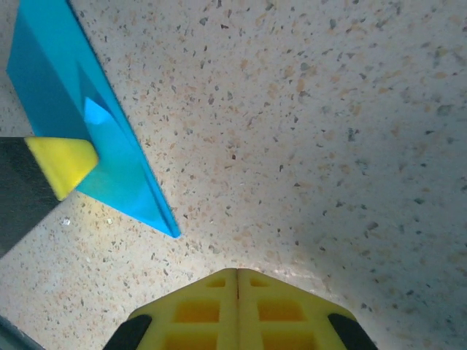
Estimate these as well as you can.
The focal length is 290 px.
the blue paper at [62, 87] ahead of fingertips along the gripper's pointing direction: 12.9 centimeters
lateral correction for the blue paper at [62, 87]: Left
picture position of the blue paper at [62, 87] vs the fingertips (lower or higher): Higher
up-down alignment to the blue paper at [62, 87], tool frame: Up 4.3 centimeters
